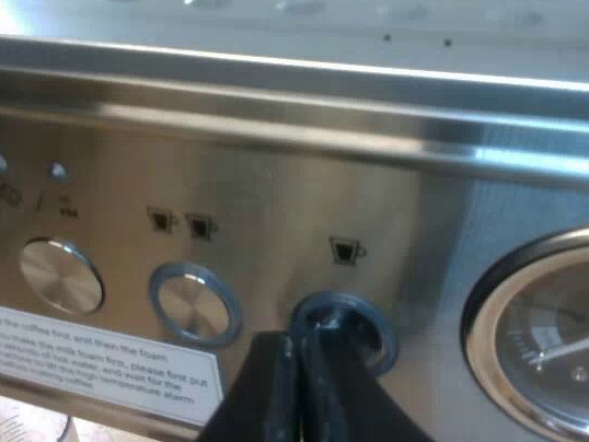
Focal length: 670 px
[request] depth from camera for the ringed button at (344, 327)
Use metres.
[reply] Estimated at 0.119 metres.
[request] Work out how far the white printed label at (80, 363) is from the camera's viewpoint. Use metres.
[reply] Estimated at 0.154 metres.
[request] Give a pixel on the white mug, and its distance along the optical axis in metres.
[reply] I'd need a view that shows the white mug, and this one doesn't.
